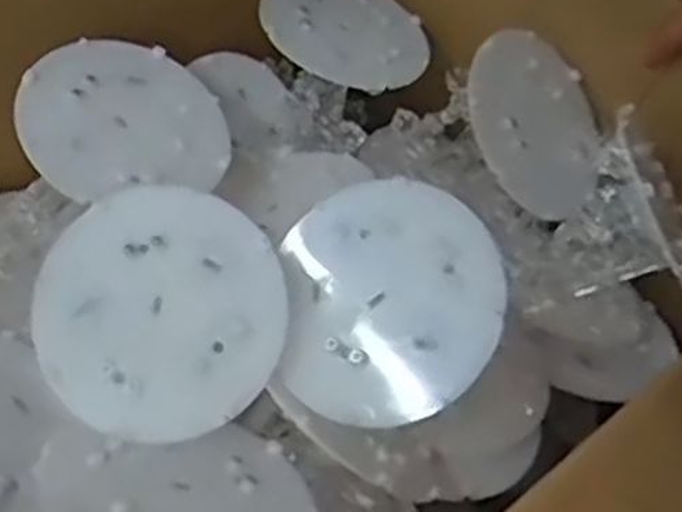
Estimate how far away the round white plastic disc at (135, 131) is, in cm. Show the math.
Edges: (13, 120), (226, 120)
Real size ≈ 13.0 cm
Apparent size = 226 - 13 = 213 px
Focal length ≈ 940 px
Distance from the camera = focal length · real size / apparent size = 940 · 13.0 / 213 = 57.4 cm
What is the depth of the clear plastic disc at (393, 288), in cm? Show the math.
Edges: (395, 177), (395, 428)
Real size ≈ 13.1 cm
Apparent size = 428 - 177 = 251 px
Distance from the camera = focal length · real size / apparent size = 940 · 13.1 / 251 = 49.1 cm
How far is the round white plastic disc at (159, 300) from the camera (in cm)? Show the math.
Edges: (159, 186), (159, 444)
Real size ≈ 13.5 cm
Apparent size = 444 - 186 = 258 px
Distance from the camera = focal length · real size / apparent size = 940 · 13.5 / 258 = 49.2 cm
